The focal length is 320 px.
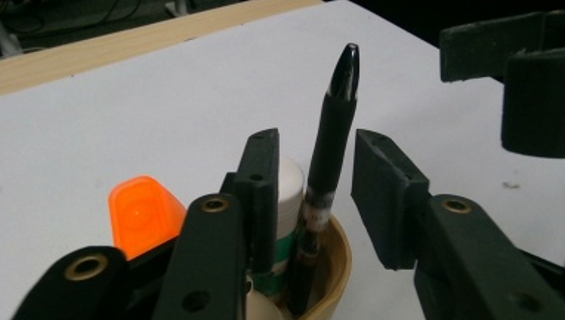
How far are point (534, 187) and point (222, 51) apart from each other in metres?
0.339

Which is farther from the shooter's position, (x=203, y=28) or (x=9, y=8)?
(x=9, y=8)

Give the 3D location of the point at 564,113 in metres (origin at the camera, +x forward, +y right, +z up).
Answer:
(0.065, 0.060, 0.010)

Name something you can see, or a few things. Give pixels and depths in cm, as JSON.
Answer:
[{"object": "black pen", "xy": [335, 135], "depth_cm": 9.1}, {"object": "cup", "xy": [329, 265], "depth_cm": 15.5}]

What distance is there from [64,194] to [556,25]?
29.5 cm

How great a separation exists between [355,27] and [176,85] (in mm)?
260

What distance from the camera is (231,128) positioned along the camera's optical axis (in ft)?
0.946

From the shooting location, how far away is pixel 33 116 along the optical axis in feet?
0.915

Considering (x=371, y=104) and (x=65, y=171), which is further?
(x=371, y=104)

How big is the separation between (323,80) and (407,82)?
10.0 cm

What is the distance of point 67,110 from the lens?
0.940 feet

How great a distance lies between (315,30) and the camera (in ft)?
1.373

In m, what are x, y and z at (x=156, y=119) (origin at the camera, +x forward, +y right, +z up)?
(0.288, -0.112, 0.036)

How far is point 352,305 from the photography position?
0.197 m

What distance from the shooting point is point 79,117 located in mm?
282

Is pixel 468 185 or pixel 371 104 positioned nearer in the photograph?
pixel 468 185

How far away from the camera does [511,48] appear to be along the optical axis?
0.131 metres

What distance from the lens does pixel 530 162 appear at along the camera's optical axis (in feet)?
0.960
